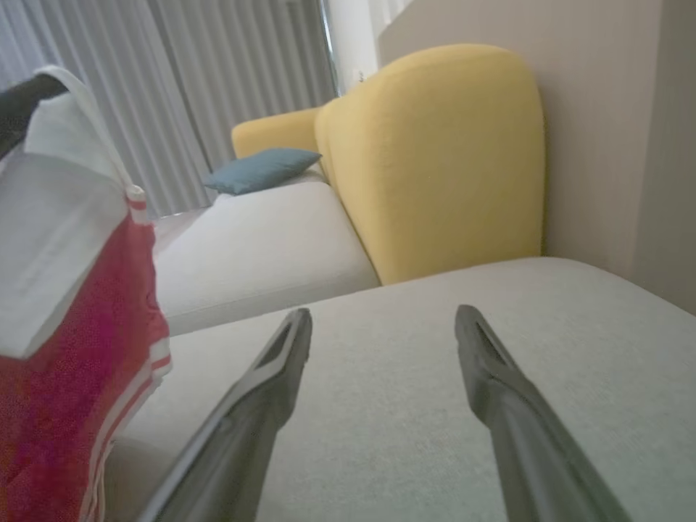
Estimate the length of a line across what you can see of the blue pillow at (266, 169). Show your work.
Real size ≈ 53.8 cm
Edges: (212, 188), (315, 152)
Size in the image = √((315 - 212)² + (188 - 152)²) = 109 px
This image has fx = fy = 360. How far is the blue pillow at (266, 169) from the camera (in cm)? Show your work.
Depth = focal length · real size / size in the image = 360 · 53.8 / 109 = 177.7 cm
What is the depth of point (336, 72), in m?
3.151
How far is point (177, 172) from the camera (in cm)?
345.2
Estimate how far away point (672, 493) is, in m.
0.211
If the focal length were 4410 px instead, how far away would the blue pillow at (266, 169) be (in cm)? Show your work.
Depth = focal length · real size / size in the image = 4410 · 53.8 / 109 = 2176.7 cm
